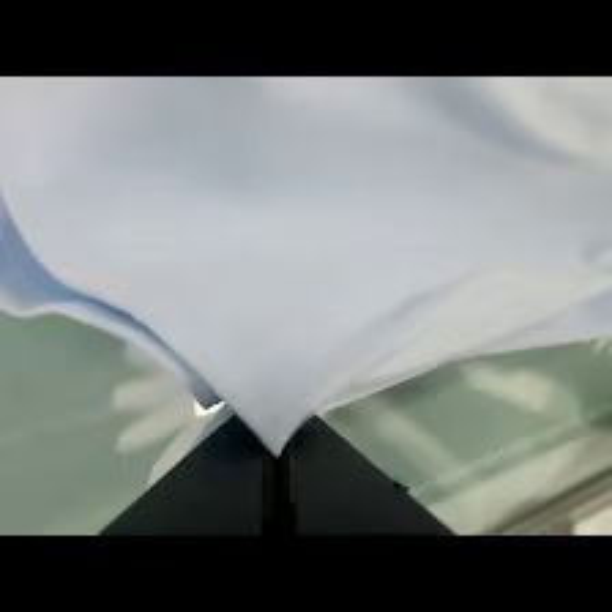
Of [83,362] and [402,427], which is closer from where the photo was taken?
[83,362]

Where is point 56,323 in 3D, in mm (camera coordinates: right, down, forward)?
(-84, 3, 241)

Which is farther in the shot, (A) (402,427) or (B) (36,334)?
(A) (402,427)

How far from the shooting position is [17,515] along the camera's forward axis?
0.267 meters

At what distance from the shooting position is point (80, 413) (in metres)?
0.262

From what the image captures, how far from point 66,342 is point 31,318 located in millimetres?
17

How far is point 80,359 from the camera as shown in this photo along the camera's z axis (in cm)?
25.2

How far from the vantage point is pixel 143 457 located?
11.31 inches

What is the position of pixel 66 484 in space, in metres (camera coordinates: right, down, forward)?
(-0.091, 0.070, 0.273)

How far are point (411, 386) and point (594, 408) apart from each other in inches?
8.44

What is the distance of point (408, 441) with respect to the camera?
391mm

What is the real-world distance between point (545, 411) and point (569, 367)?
35 millimetres

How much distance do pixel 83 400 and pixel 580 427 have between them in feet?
1.290

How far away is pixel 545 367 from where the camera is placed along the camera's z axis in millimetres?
438

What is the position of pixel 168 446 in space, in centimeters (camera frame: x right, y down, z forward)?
(-5.2, 5.8, 29.2)

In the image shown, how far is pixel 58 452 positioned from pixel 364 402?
16.2 cm

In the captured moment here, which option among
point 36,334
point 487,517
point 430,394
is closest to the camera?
point 36,334

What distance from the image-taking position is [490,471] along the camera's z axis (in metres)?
0.457

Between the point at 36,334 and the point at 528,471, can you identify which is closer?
the point at 36,334

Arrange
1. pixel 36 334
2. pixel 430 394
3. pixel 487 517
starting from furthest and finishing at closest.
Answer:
1. pixel 487 517
2. pixel 430 394
3. pixel 36 334

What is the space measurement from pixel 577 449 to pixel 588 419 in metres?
0.027

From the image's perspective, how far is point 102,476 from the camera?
28.0cm

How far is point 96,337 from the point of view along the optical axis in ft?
0.828
